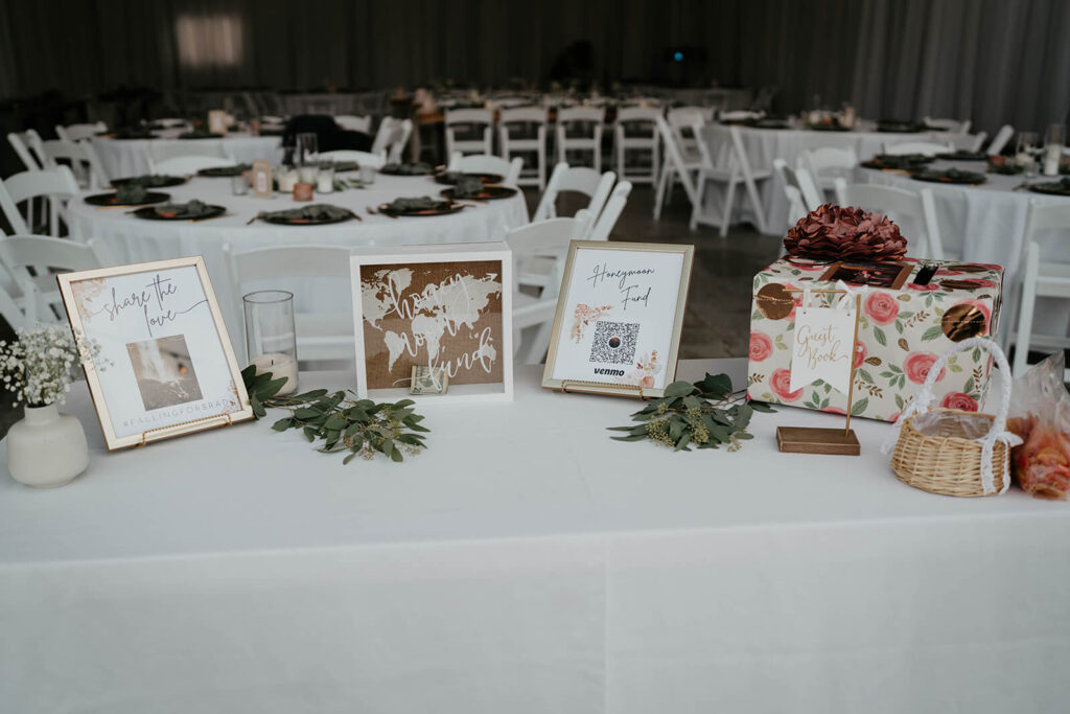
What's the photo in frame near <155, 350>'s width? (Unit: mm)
218 mm

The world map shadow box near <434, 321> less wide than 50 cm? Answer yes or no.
yes

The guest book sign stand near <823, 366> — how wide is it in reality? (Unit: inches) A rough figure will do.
4 in

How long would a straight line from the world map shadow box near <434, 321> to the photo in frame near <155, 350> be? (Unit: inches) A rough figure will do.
16 in

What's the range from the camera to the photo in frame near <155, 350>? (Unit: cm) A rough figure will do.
197 cm

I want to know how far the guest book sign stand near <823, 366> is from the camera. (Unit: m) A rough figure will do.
2.01 m

